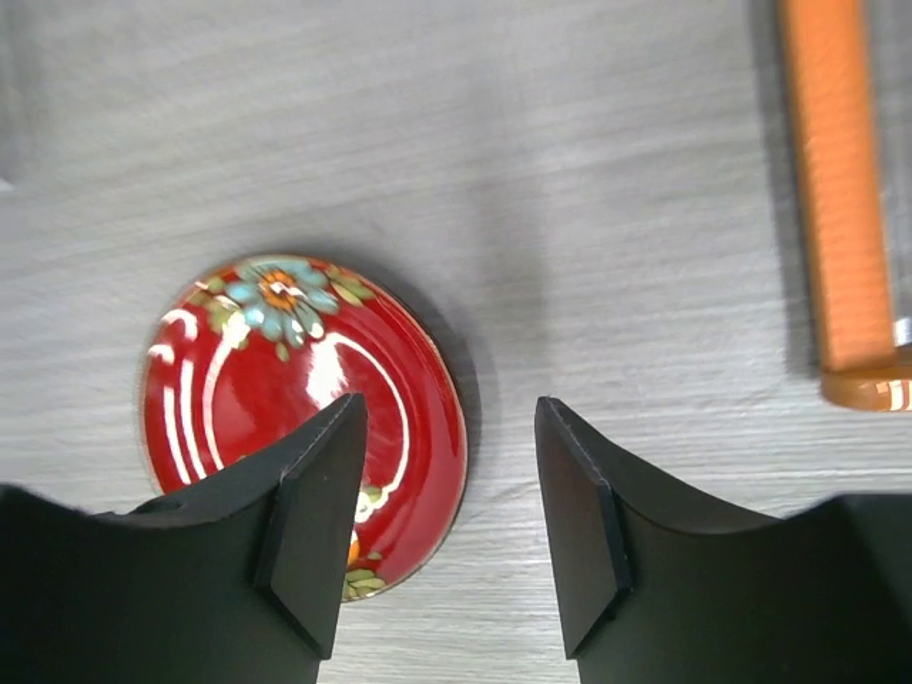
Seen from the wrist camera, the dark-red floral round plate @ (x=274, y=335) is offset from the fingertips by 3.1 inches left.
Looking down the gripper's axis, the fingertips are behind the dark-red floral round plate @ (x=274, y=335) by 3.0 inches.
